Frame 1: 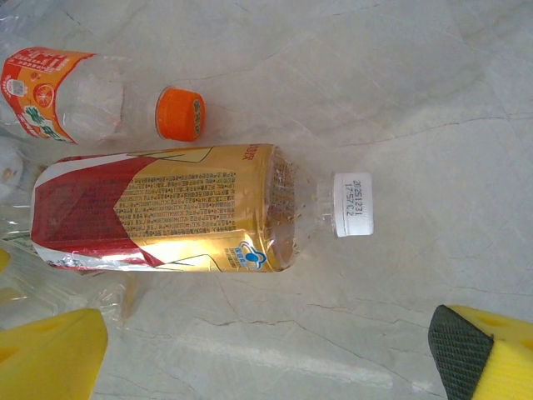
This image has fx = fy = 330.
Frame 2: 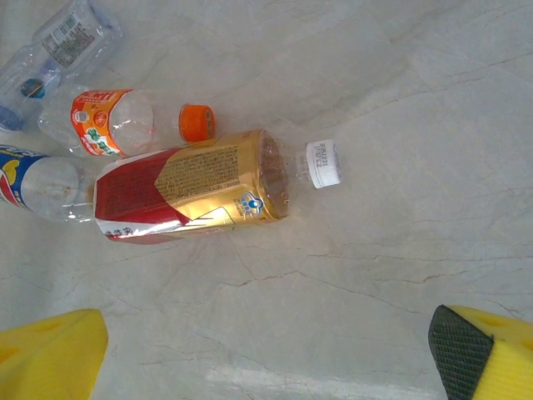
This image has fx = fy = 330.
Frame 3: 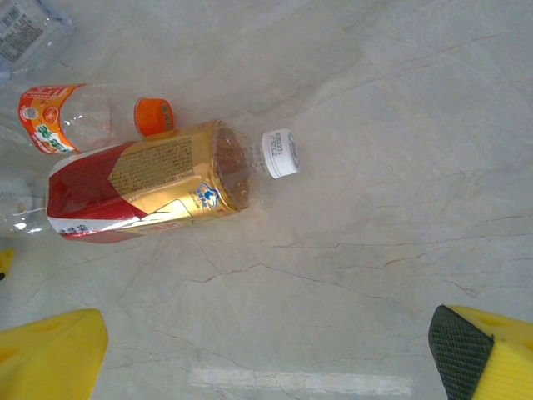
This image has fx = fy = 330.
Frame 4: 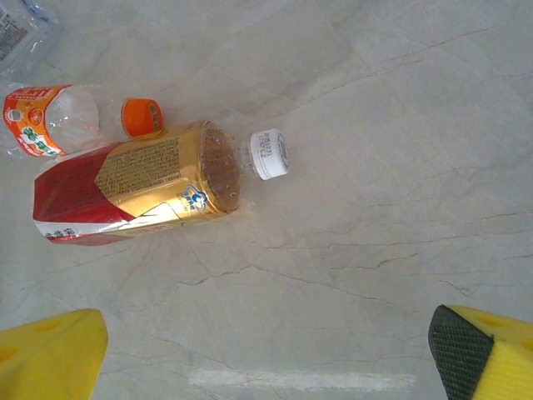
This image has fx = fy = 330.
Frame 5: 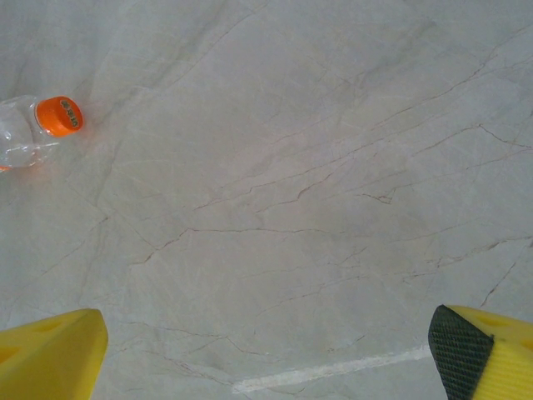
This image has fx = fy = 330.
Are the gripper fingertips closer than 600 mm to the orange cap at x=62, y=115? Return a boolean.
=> True
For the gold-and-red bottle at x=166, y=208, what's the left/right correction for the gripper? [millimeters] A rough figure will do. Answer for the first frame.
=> Left: 47 mm
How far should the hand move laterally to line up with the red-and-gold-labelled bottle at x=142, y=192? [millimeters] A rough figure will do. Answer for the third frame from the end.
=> Left: 79 mm
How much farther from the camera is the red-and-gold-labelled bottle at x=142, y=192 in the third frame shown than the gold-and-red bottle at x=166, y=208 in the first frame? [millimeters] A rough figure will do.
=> 57 mm
